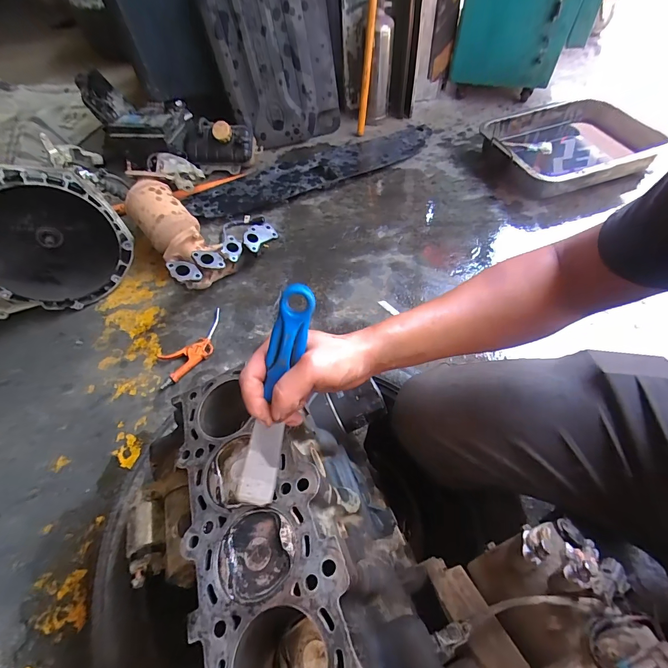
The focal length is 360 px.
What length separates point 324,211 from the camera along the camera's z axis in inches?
47.02

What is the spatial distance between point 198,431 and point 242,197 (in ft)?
3.172

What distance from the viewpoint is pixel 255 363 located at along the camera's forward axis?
303mm

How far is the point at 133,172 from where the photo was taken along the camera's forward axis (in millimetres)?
1004

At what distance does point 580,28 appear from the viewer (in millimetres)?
1395

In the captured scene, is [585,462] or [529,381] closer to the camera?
[585,462]

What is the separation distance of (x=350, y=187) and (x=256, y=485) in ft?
3.659

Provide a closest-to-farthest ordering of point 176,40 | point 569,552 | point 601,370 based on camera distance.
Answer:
point 569,552
point 601,370
point 176,40

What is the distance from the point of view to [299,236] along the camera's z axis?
1.121 meters

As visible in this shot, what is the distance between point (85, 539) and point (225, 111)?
1.543m

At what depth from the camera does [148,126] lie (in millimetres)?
1226

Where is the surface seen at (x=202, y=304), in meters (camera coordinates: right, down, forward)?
(-0.362, -0.082, 0.991)

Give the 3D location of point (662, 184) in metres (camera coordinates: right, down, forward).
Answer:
(0.243, -0.111, 0.266)

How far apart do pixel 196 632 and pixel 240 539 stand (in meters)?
0.071

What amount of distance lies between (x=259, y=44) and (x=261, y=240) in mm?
709

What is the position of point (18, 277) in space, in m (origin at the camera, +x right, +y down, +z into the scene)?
(-0.800, -0.142, 0.911)

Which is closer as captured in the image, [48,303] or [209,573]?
[209,573]

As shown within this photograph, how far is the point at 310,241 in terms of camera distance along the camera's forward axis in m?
1.105

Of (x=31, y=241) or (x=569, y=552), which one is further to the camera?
(x=31, y=241)

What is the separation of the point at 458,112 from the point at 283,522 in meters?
1.736

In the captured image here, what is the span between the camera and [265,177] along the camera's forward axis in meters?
1.244

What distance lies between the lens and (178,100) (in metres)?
1.398

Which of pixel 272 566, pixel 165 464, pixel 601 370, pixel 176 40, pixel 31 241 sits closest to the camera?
pixel 272 566
